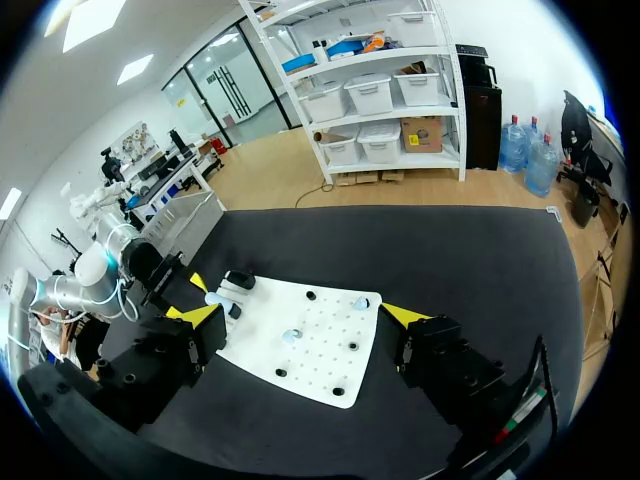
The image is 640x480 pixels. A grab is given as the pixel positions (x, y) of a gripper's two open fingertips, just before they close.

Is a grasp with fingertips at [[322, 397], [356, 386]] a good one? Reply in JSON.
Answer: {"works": true}

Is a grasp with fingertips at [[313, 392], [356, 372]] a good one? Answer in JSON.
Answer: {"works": false, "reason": "slips"}

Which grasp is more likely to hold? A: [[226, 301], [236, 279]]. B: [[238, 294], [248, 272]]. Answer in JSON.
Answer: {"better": "B", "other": "finger_hits_object"}

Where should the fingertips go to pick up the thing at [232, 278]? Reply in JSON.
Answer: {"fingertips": [[235, 296], [249, 268]]}

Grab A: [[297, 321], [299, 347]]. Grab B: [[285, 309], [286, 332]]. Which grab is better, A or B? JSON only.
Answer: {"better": "A", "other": "finger_hits_object"}

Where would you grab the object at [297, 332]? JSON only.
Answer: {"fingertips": [[293, 351], [298, 317]]}

